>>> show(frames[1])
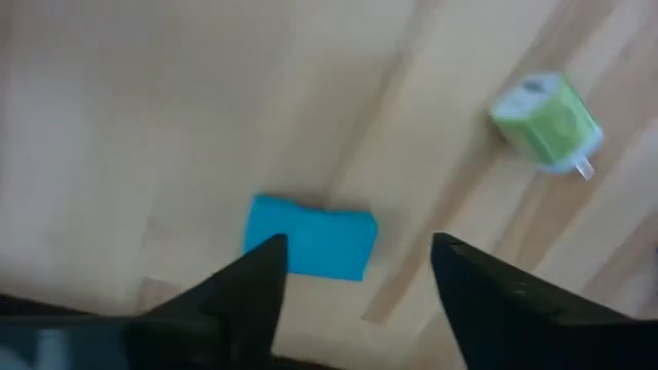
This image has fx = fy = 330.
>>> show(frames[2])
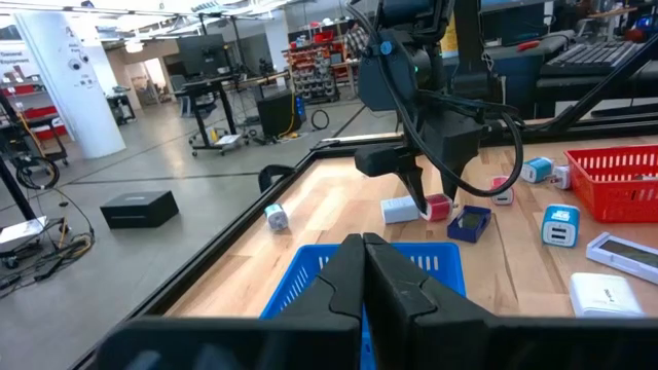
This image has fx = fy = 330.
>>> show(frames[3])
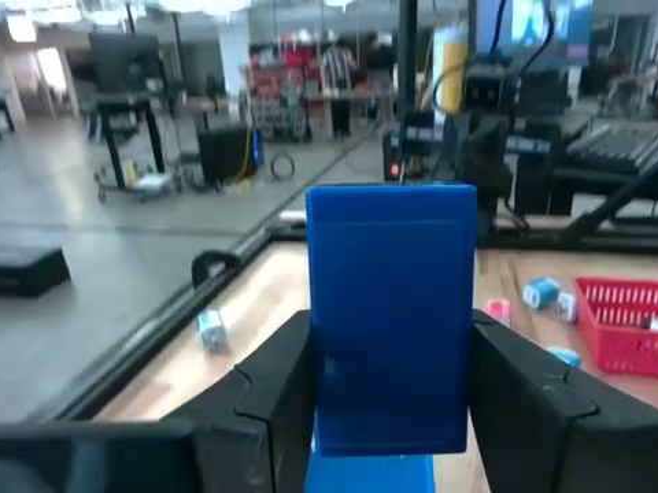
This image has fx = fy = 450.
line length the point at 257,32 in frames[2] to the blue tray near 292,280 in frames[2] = 5147 millimetres
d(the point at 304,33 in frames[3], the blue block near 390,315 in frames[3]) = 5038 millimetres
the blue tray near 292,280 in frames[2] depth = 313 millimetres
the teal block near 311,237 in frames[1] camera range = 164 millimetres
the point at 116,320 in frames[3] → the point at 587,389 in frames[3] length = 2447 millimetres
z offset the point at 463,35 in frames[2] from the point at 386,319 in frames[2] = 483 millimetres
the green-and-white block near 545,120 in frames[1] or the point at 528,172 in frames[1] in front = the green-and-white block near 545,120 in frames[1]
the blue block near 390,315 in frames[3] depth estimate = 91 millimetres
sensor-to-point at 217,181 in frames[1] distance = 163 millimetres
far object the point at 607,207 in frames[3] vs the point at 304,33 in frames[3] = the point at 304,33 in frames[3]
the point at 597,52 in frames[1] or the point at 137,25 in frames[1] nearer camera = the point at 137,25 in frames[1]
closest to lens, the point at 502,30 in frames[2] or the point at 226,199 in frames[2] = the point at 502,30 in frames[2]
